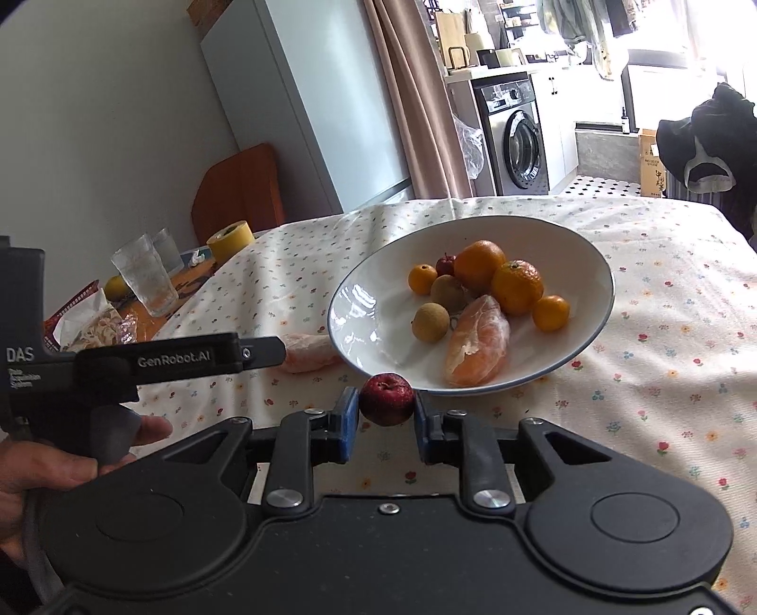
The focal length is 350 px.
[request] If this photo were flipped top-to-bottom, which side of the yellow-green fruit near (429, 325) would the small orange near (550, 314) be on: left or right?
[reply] right
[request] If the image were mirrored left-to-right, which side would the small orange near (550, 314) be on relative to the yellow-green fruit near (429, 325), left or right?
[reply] left
